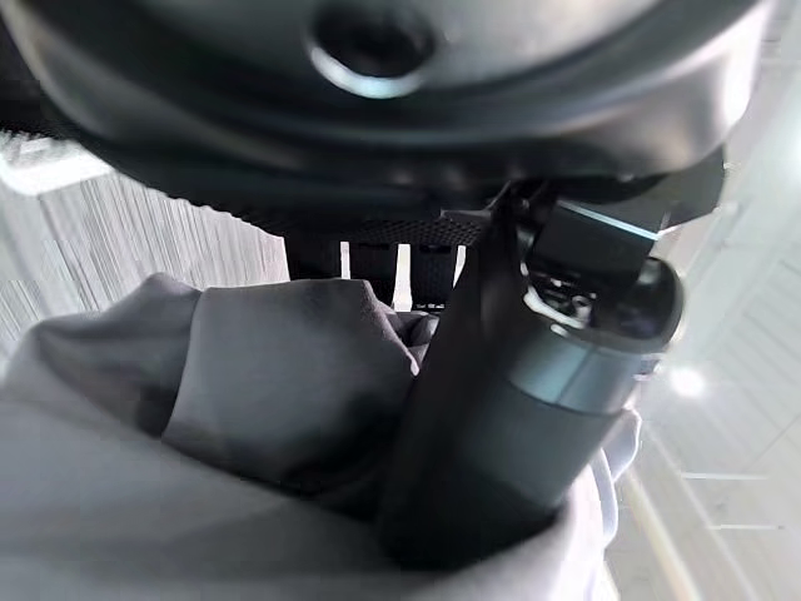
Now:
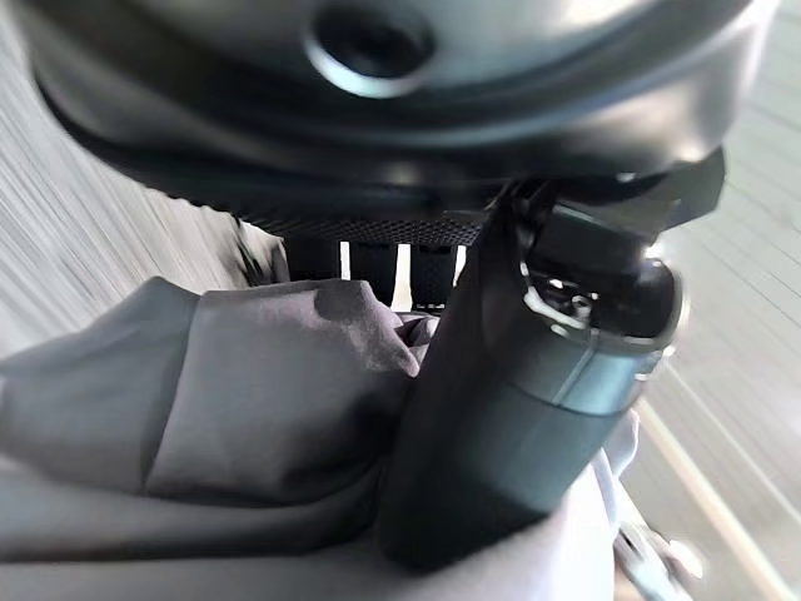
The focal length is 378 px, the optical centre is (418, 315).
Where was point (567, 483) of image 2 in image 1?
on the gripper
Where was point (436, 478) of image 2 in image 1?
on the gripper
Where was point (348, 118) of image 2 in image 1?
on the gripper
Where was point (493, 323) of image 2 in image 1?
on the gripper
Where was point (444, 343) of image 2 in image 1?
on the gripper
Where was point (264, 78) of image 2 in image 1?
on the gripper
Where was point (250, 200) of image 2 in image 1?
on the gripper
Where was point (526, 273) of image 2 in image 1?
on the gripper
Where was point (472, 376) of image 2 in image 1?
on the gripper
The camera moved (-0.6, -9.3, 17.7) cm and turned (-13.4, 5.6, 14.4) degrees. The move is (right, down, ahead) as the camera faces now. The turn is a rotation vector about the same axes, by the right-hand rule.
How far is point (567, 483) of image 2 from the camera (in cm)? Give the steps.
In image 1: it moves with the camera, so can't triangulate
Depth ≈ 6.9 cm
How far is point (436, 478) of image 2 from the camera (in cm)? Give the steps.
In image 1: it moves with the camera, so can't triangulate
Depth ≈ 6.9 cm
